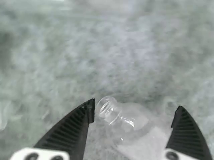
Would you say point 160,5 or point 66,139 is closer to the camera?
point 66,139

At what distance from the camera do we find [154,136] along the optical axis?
0.160m

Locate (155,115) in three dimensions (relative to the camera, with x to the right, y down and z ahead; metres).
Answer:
(0.047, 0.037, 0.156)

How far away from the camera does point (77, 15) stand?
11.6 cm

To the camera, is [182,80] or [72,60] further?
[182,80]

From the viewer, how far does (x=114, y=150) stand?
163 mm

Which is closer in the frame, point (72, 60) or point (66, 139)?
point (66, 139)

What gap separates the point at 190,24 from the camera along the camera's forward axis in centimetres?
13.2

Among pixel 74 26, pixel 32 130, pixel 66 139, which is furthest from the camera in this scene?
pixel 32 130

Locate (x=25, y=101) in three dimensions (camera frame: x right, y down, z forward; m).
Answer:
(-0.073, 0.018, 0.131)

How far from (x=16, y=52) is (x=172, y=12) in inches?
5.09

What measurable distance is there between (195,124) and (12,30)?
5.71 inches

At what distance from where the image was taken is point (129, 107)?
14.8 cm

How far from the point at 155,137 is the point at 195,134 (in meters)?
0.075

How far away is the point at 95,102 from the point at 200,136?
0.083m

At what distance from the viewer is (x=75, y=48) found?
0.404 ft

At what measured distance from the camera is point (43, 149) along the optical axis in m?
0.077

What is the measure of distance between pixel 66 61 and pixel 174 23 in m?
0.097

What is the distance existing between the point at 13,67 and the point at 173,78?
0.464 ft

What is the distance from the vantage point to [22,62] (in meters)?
0.120

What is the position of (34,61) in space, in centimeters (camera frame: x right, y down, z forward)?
(-6.1, -1.5, 12.1)

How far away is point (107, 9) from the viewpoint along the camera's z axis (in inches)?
4.63

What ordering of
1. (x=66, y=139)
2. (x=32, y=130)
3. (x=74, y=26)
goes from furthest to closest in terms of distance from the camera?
1. (x=32, y=130)
2. (x=74, y=26)
3. (x=66, y=139)
